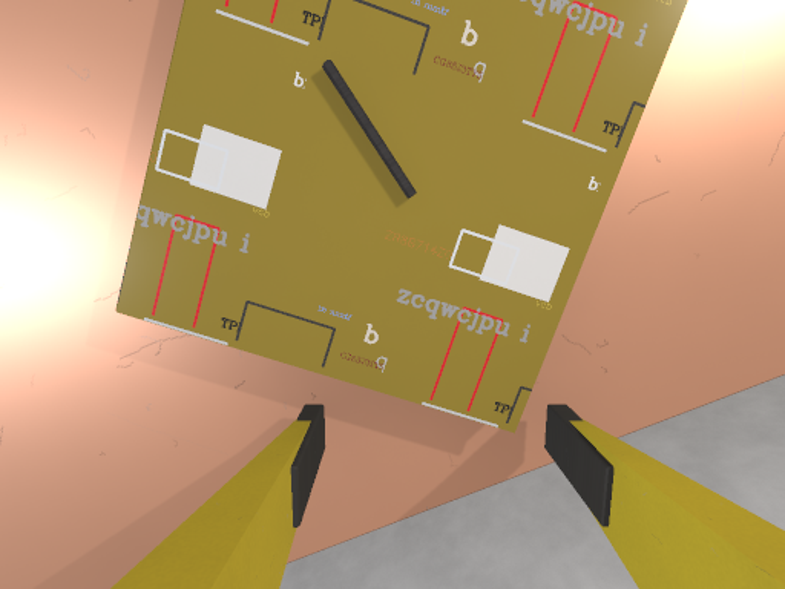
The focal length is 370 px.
Work out how the tool tip must move in its own frame to touch the book. Give it in centimeters.
In the tool frame, the book is offset from the fingertips by 3.7 cm to the left, 7.7 cm up and 0.6 cm back.
Distance and direction, both horizontal and vertical, from the gripper's aim to the driver bit in centimeters?
For a straight-on approach to the driver bit, shift the end effector 2.4 cm to the left and 10.6 cm up.
Along the approach direction, how far must the gripper still advance to reach the spot at pixel (744, 34) in centimeters?
The forward offset of the spot at pixel (744, 34) from the gripper's fingertips along the tool axis is 0.9 cm.
How far must I translate sideways so my jaws align with the spot at pixel (696, 66) in centimeters?
With respect to the gripper tips, the lateral displacement of the spot at pixel (696, 66) is 9.2 cm to the right.
